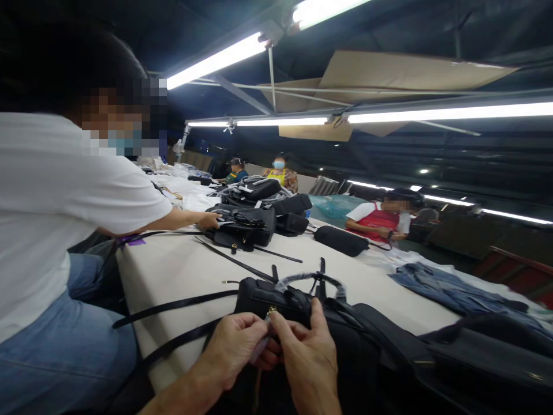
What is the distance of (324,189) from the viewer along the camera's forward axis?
3.459 m

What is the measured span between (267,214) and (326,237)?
1.688 ft

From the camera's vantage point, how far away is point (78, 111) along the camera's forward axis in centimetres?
24.5

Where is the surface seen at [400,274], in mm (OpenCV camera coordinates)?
(581, 435, 1054)

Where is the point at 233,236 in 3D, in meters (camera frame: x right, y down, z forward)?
(-0.203, 0.180, 0.837)

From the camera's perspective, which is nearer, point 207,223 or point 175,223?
point 175,223

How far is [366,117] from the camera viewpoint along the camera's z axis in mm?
1427

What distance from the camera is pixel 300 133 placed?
1925mm

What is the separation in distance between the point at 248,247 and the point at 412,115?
157.7cm

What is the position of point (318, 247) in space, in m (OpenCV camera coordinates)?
(0.223, 0.300, 1.114)

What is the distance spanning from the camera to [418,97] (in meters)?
1.172

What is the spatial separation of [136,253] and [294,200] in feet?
3.178

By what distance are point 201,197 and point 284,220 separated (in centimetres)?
58.3

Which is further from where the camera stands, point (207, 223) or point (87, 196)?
point (207, 223)

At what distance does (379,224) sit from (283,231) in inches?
44.34

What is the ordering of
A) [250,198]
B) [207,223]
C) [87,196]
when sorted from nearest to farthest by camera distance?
[87,196] → [207,223] → [250,198]

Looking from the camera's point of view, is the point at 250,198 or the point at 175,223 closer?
the point at 175,223

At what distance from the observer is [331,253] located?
1.073m

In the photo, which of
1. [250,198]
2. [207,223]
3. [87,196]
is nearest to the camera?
[87,196]

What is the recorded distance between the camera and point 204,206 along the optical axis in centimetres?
104.5

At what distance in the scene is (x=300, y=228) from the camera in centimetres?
123.7

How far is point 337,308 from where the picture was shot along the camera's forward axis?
35.2 cm

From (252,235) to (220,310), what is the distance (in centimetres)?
41.0
